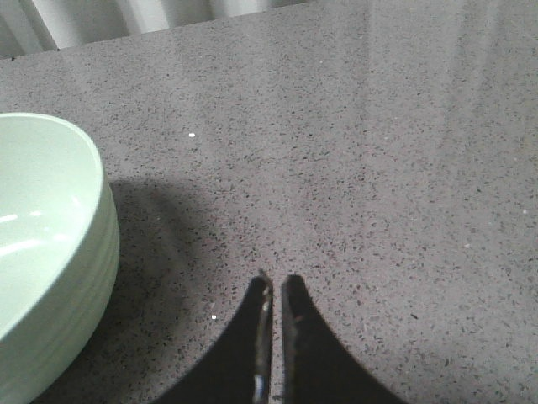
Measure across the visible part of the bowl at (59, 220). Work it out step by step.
True size ~ 14.1 cm
Edge pixels: (59, 119), (59, 374)
Size in pixels = 374 - 119 = 255 px
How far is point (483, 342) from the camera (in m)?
0.216
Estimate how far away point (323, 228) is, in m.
0.284
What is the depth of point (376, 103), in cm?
37.5
